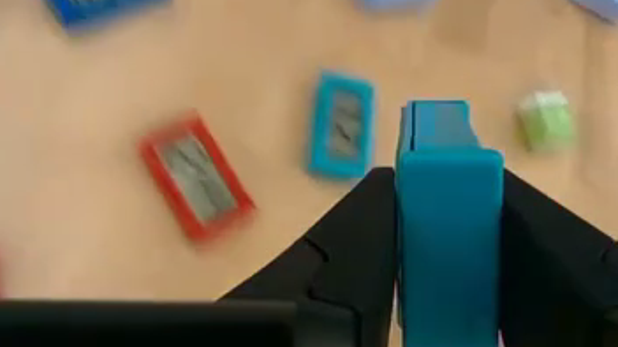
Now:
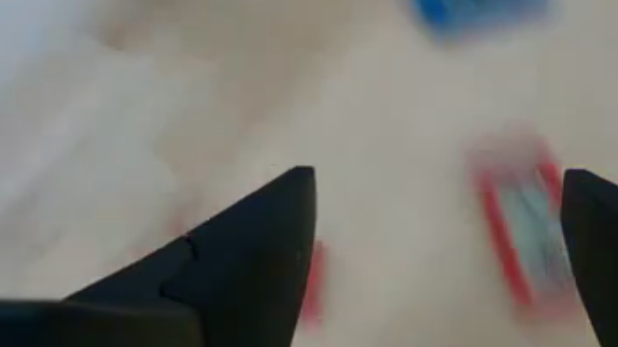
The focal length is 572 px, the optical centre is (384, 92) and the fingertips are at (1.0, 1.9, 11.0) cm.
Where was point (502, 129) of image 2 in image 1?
[154, 104]
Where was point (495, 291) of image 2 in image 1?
[168, 224]
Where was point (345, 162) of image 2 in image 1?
[2, 157]
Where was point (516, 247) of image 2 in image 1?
[180, 188]
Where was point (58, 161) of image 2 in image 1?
out of view
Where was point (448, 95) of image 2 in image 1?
[97, 81]
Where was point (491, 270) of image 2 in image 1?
[164, 212]
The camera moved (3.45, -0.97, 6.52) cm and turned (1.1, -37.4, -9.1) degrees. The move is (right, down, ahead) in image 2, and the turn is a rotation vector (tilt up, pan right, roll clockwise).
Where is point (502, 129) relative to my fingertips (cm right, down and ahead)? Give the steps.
In image 1: (154, 104)
Lens distortion: small, but the point shifts too little to triangulate reliably
Depth by eye ≈ 27.3 cm
Right of the camera = (x − centre x) × depth ÷ focal length = (502 − 384) × 27.3 ÷ 572 = 5.6 cm
Down from the camera = (y − centre y) × depth ÷ focal length = (129 − 92) × 27.3 ÷ 572 = 1.8 cm
Offset = (right, down, depth) − fingertips = (5.6, 1.8, 27.3) − (1.0, 1.9, 11.0) = (4.6, -0.1, 16.3) cm
Would closing now pinch that exact spot? no
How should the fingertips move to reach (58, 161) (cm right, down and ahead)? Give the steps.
In image 1: out of view, so can't triangulate
Depth by eye ≈ 28.3 cm
Right of the camera = (x − centre x) × depth ÷ focal length = (58 − 384) × 28.3 ÷ 572 = -16.1 cm
Down from the camera = (y − centre y) × depth ÷ focal length = (161 − 92) × 28.3 ÷ 572 = 3.4 cm
Offset = (right, down, depth) − fingertips = (-16.1, 3.4, 28.3) − (1.0, 1.9, 11.0) = (-17.1, 1.5, 17.3) cm
Would closing now pinch that exact spot? no
